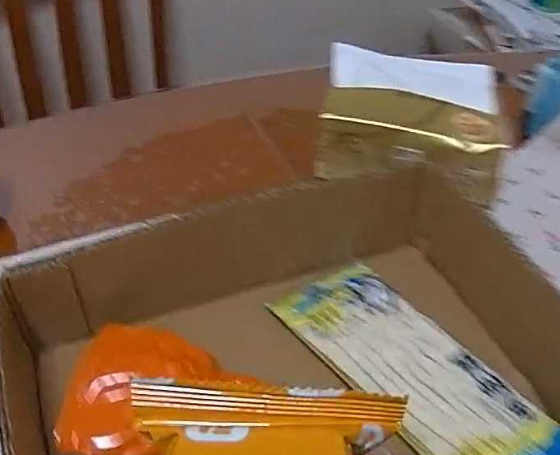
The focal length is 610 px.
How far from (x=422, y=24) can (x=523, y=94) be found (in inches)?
34.48

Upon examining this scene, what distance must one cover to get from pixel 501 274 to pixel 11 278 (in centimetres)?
25.1

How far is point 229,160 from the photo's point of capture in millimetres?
480

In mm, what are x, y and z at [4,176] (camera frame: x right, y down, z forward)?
(-221, -48, 462)

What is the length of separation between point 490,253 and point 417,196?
6.6 centimetres

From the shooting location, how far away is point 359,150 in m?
0.43

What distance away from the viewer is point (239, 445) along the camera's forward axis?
0.479ft

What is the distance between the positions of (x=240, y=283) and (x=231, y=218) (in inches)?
1.84

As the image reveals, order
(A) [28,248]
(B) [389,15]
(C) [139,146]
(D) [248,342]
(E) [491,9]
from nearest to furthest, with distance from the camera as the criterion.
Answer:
(D) [248,342]
(A) [28,248]
(C) [139,146]
(E) [491,9]
(B) [389,15]

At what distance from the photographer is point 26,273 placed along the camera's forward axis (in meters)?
0.28

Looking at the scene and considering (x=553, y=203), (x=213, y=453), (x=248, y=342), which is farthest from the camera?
(x=553, y=203)

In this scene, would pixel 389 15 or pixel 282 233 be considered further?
pixel 389 15

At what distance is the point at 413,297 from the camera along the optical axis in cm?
35.5

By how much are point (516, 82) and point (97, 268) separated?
498mm

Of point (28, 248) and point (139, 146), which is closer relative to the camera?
point (28, 248)

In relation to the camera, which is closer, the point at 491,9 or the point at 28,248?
the point at 28,248

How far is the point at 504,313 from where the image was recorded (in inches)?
12.42

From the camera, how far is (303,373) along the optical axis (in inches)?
12.35

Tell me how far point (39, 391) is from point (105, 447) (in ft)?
0.19

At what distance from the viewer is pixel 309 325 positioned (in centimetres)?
32.2

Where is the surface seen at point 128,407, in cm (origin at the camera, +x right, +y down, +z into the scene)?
(-7.1, 8.2, 26.9)

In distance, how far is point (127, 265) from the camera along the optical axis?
311 mm

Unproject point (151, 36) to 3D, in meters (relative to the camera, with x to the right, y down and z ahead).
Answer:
(-0.232, -0.358, 1.083)
